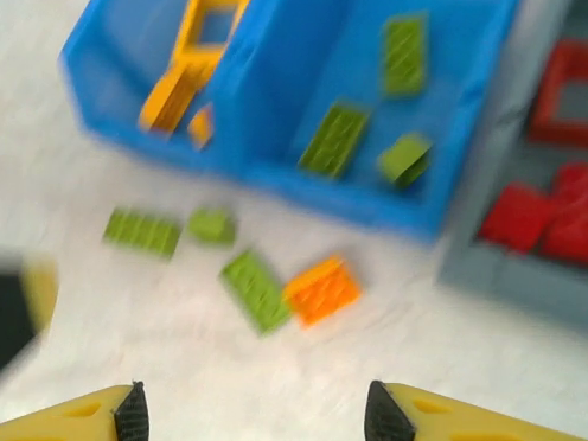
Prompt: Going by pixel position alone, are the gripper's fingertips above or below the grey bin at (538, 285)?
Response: below

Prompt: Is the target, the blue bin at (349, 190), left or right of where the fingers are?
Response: right

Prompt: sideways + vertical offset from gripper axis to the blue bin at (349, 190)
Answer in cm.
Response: 6.6 centimeters right, 4.1 centimeters down

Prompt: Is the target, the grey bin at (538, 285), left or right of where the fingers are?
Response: right

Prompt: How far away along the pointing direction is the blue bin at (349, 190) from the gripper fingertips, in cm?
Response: 22.8 centimeters

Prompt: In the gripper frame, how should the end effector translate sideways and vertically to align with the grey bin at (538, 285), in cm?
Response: 16.0 centimeters right, 6.8 centimeters down

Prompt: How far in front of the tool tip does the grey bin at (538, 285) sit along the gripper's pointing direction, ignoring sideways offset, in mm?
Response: 152 millimeters

